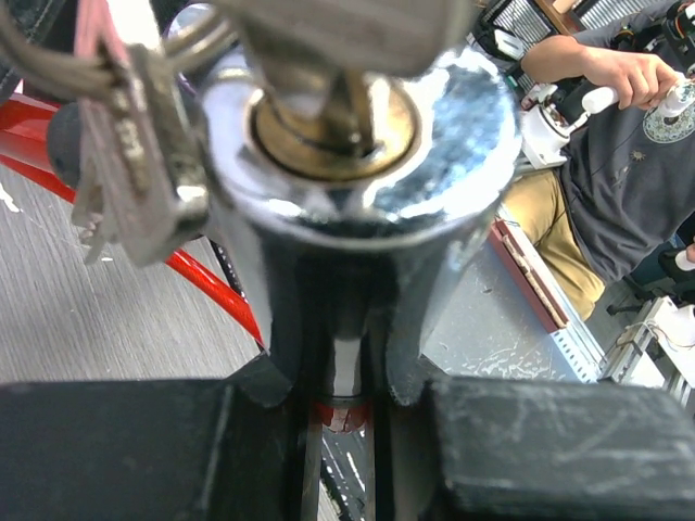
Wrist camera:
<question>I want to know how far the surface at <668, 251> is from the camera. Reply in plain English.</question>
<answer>Its depth is about 102.6 inches.</answer>
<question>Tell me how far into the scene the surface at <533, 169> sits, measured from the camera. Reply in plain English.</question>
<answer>Estimated at 37.0 inches.</answer>
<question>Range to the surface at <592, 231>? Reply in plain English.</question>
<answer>40.5 inches.</answer>
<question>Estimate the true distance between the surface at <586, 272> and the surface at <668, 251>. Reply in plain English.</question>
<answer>It comes to 81.1 inches.</answer>
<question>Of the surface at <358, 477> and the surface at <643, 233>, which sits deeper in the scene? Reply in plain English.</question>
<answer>Probably the surface at <643, 233>.</answer>
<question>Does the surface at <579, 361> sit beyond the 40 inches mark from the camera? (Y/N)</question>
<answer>N</answer>
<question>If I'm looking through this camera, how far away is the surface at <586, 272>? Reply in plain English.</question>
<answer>Roughly 42.4 inches.</answer>
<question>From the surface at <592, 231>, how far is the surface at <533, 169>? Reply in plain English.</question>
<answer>I'd say 9.5 inches.</answer>
